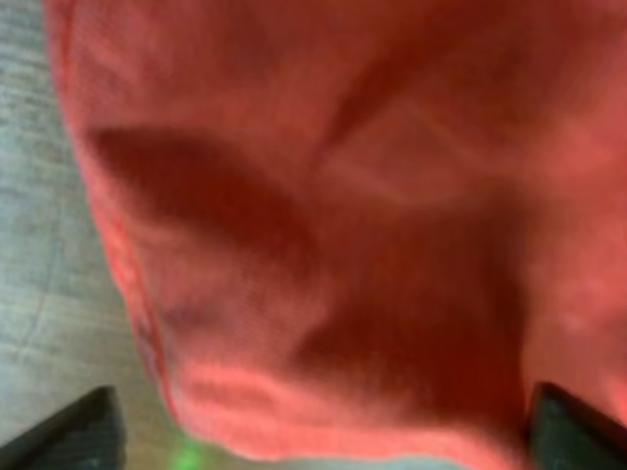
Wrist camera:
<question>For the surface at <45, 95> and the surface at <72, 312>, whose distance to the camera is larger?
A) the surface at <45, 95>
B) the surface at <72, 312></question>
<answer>B) the surface at <72, 312></answer>
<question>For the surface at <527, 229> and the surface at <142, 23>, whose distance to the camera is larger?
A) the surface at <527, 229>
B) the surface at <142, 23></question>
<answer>A) the surface at <527, 229></answer>
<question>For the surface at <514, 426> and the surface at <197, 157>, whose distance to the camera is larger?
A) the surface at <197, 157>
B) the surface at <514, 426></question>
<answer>B) the surface at <514, 426></answer>
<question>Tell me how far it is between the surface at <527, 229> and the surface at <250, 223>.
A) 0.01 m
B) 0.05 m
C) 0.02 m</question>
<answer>B) 0.05 m</answer>
